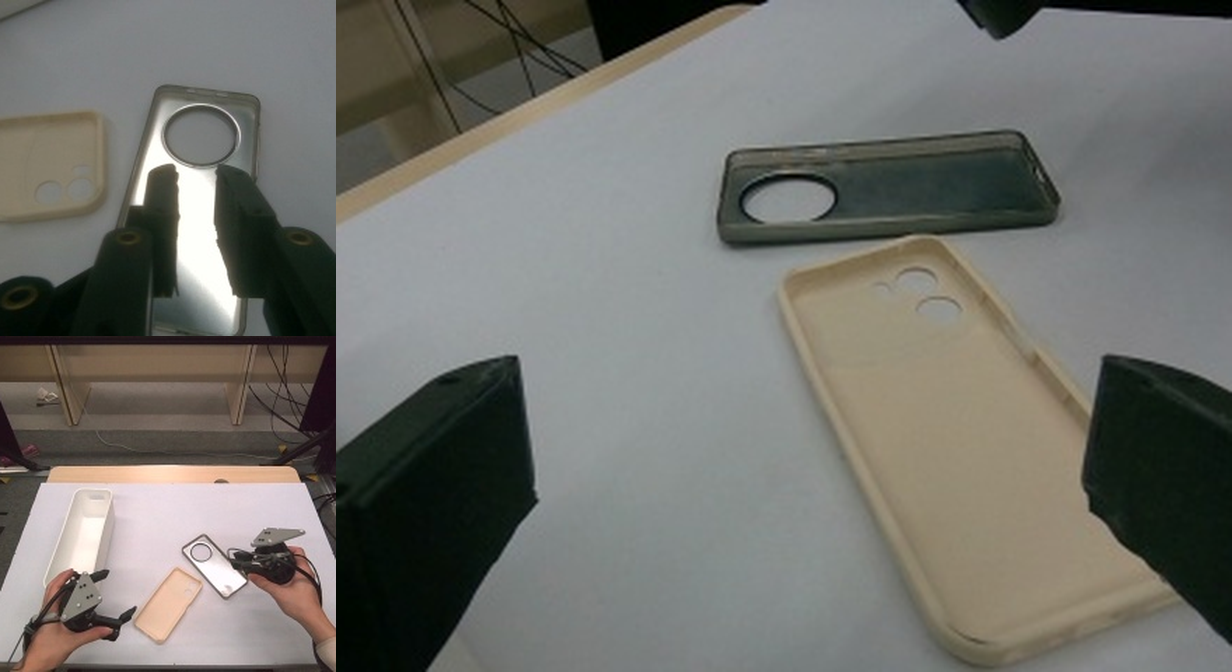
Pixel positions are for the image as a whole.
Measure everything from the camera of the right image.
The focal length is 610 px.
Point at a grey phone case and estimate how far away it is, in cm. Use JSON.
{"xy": [895, 189], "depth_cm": 32.2}
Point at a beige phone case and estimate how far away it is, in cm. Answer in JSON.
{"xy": [962, 477], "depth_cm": 19.6}
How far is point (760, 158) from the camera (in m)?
0.358
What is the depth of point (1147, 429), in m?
0.083
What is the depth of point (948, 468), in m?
0.199
